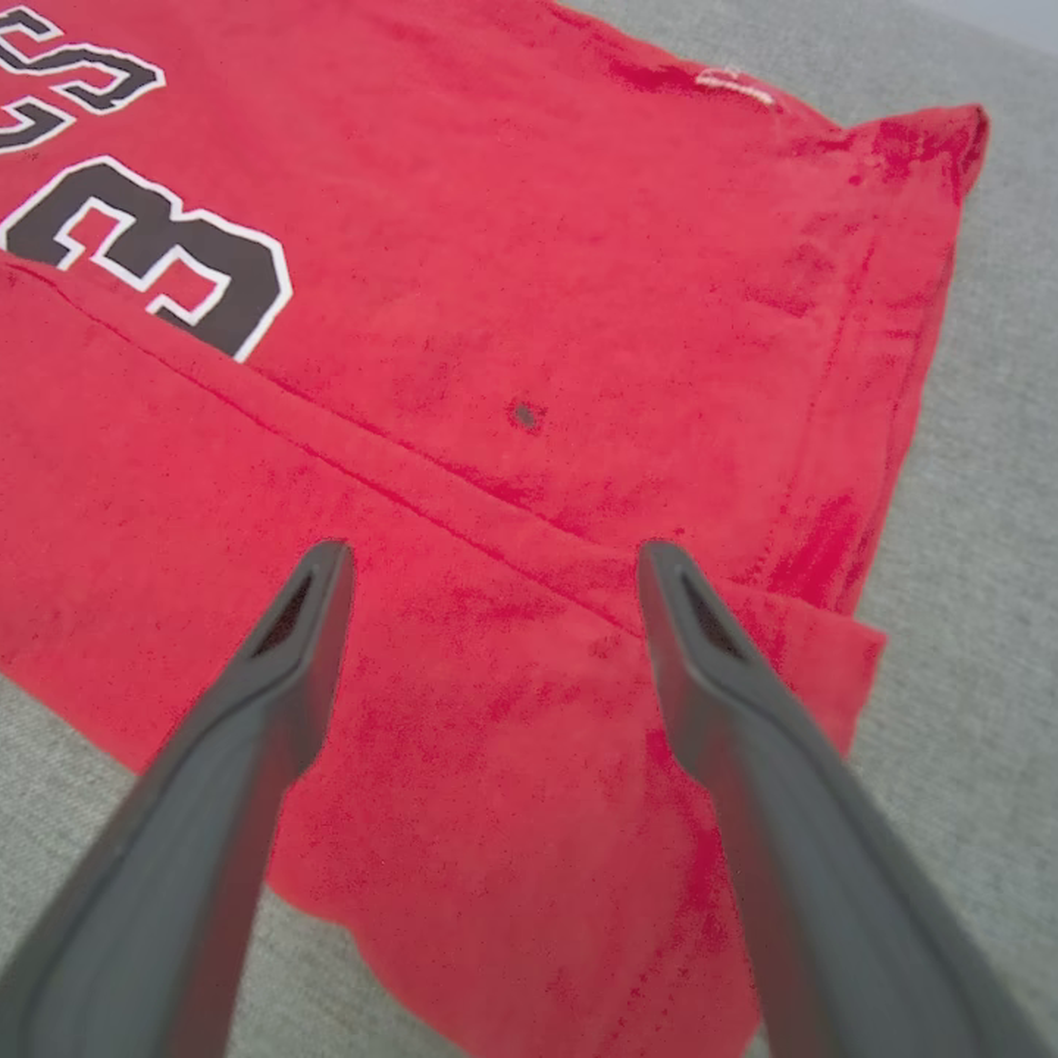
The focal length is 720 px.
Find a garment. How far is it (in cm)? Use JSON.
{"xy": [71, 475], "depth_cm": 15.8}
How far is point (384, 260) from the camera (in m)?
0.184
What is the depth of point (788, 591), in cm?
15.0
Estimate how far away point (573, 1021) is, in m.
0.122
